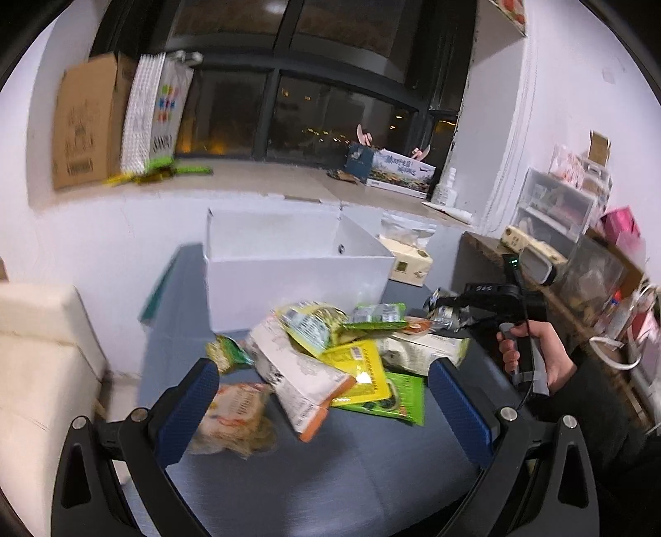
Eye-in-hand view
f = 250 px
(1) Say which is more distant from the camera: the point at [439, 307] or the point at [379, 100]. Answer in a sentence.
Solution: Of the point at [439, 307] and the point at [379, 100], the one sitting further away is the point at [379, 100].
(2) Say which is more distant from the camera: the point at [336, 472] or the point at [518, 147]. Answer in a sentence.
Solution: Of the point at [336, 472] and the point at [518, 147], the one sitting further away is the point at [518, 147].
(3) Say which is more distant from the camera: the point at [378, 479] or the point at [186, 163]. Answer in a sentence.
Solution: Of the point at [378, 479] and the point at [186, 163], the one sitting further away is the point at [186, 163].
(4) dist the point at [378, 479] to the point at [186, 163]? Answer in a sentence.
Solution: The estimated distance from the point at [186, 163] to the point at [378, 479] is 41.0 in.
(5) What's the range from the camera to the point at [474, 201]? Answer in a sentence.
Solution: The point at [474, 201] sits 31.0 in from the camera.
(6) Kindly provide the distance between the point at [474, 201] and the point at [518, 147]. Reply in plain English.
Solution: Straight-line distance, the point at [474, 201] to the point at [518, 147]: 11.1 in.
